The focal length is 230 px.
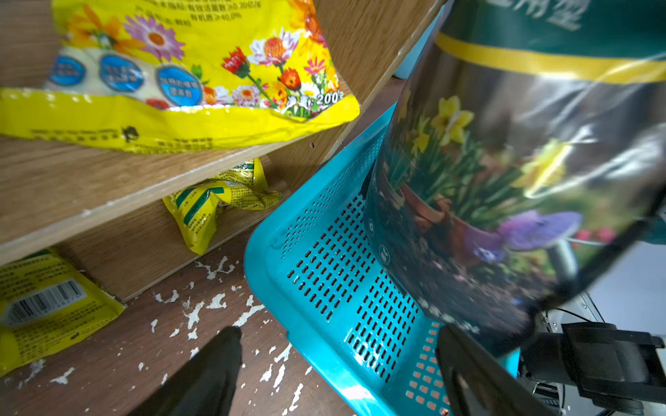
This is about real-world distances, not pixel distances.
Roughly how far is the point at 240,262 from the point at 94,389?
0.13 m

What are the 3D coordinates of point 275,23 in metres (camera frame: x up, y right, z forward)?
(0.068, -0.024, 0.093)

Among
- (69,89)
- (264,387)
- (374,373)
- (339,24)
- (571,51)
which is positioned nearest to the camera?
(69,89)

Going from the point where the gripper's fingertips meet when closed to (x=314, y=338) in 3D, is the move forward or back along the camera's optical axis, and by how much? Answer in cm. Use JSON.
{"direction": "forward", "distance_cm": 6.1}

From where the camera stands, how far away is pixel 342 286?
0.930 feet

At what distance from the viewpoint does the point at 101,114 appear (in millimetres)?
66

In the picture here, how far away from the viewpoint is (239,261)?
0.24m

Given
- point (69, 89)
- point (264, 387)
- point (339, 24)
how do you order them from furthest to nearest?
1. point (264, 387)
2. point (339, 24)
3. point (69, 89)

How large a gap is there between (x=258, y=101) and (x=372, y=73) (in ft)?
0.26

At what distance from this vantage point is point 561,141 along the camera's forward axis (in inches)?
3.73

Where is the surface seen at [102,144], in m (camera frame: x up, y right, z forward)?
(0.017, -0.070, 0.070)

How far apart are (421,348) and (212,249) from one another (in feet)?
0.87

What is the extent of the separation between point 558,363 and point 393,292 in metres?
0.24

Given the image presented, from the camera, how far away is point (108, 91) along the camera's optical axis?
0.07m

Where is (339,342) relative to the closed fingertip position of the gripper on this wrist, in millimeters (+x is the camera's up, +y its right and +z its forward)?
(-93, 5, 165)

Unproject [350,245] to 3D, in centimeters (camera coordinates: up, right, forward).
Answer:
(-5.0, 2.1, 30.8)

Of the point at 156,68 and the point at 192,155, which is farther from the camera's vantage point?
the point at 192,155

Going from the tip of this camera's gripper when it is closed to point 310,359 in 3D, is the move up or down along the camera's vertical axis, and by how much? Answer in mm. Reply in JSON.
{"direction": "down", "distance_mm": 44}

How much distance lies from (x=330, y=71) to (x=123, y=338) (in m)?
0.24

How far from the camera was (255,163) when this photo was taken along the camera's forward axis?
0.808ft

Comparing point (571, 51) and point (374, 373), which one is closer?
point (571, 51)

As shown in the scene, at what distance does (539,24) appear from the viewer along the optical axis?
0.09 metres

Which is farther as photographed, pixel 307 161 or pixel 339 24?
pixel 307 161

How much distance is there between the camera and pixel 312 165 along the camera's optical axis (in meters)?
0.23

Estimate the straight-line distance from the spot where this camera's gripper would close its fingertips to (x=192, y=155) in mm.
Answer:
92

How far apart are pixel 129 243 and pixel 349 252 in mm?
221

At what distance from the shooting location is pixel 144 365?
0.19 m
